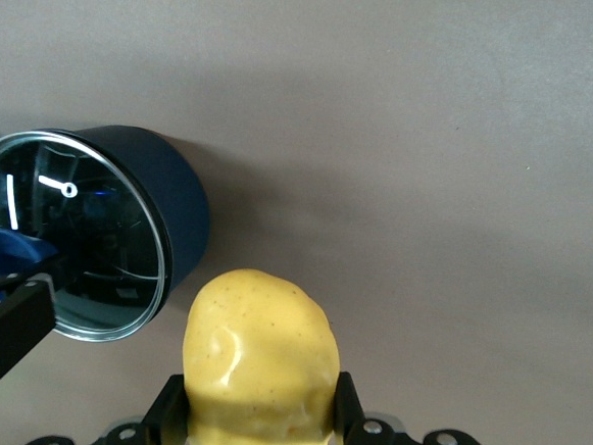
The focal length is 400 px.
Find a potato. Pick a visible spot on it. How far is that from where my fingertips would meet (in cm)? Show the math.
Where the fingertips would meet: pixel (260, 390), depth ≈ 16.4 cm
Potato: pixel (258, 373), depth ≈ 12.6 cm
Forward = object depth - fingertip depth = 12.6 - 16.4 = -3.8 cm
Right of the fingertips ≈ 0.2 cm
Down from the fingertips ≈ -1.9 cm
Straight-line distance = √(forward² + right² + down²) = √((-3.8)² + 0.2² + (-1.9)²) = 4.3 cm
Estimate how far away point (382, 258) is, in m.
0.337
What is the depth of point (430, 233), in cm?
31.8
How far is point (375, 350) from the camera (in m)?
0.372
